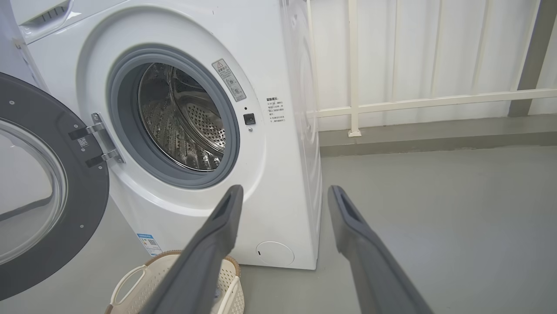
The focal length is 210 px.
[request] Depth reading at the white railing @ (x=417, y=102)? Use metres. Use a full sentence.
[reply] From the lens, the white railing @ (x=417, y=102) is about 1.092 m away.
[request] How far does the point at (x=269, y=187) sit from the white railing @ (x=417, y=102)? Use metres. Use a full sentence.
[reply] From the white railing @ (x=417, y=102) to the point at (x=269, y=187) it is 1.029 m.
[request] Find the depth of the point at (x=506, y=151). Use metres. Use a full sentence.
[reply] The scene depth at the point at (x=506, y=151) is 0.943 m.
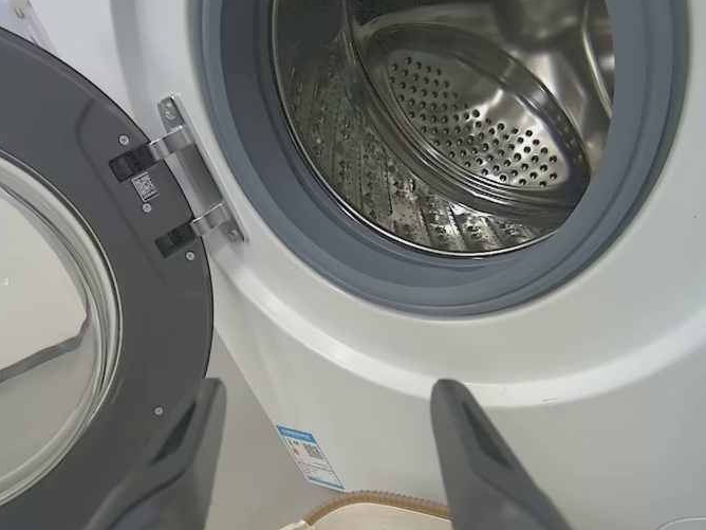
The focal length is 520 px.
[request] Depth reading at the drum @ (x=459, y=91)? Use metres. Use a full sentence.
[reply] From the lens, the drum @ (x=459, y=91) is about 0.637 m away.
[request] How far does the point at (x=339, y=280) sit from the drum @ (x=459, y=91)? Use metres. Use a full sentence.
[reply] From the drum @ (x=459, y=91) to the point at (x=339, y=280) it is 0.311 m.
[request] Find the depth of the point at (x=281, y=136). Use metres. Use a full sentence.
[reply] The scene depth at the point at (x=281, y=136) is 0.467 m.
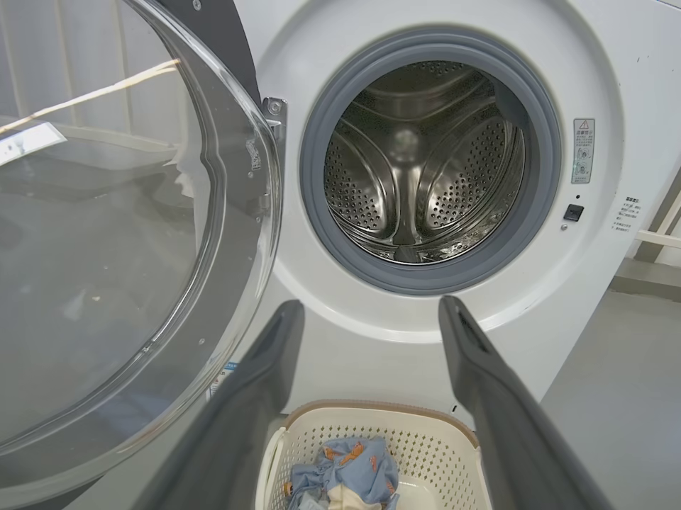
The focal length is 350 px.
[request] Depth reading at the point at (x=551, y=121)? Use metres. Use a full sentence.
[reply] From the lens, the point at (x=551, y=121) is about 0.383 m away.
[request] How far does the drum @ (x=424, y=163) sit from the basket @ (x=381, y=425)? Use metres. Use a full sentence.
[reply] From the basket @ (x=381, y=425) to the drum @ (x=424, y=163) it is 0.499 m.
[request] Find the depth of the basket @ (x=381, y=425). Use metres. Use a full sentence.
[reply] The scene depth at the basket @ (x=381, y=425) is 0.538 m.
